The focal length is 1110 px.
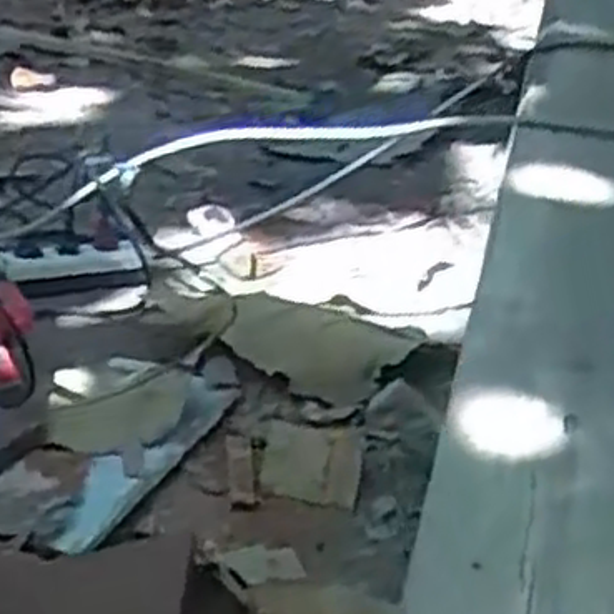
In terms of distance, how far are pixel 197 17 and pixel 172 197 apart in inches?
41.25

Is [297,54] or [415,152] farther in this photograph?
[297,54]

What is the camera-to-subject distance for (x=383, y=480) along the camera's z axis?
42.28 inches

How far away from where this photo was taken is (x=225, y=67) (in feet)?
7.762

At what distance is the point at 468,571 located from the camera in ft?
1.723

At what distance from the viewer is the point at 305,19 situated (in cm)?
282.1

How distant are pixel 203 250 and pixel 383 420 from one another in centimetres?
42.1

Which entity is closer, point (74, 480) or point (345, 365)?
point (74, 480)

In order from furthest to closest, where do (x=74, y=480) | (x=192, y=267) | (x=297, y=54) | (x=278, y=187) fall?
(x=297, y=54) > (x=278, y=187) > (x=192, y=267) > (x=74, y=480)

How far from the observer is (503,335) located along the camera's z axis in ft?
2.480

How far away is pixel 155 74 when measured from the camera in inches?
82.70

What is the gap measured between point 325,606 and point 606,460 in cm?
31.1

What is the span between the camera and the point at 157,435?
1046mm

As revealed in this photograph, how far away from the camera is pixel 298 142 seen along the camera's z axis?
175.8cm

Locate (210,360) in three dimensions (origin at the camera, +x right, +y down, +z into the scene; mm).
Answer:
(-103, 57, 1184)

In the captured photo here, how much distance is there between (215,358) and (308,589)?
0.365 metres

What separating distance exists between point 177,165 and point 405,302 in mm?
493

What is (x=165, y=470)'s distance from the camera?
1.015 m

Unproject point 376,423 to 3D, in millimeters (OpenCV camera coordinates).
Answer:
(71, 119, 1142)

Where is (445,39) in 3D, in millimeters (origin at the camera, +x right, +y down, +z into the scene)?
(328, -637, 2666)

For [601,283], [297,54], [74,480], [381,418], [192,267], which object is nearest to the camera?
[601,283]

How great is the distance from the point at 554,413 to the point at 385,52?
1.996m
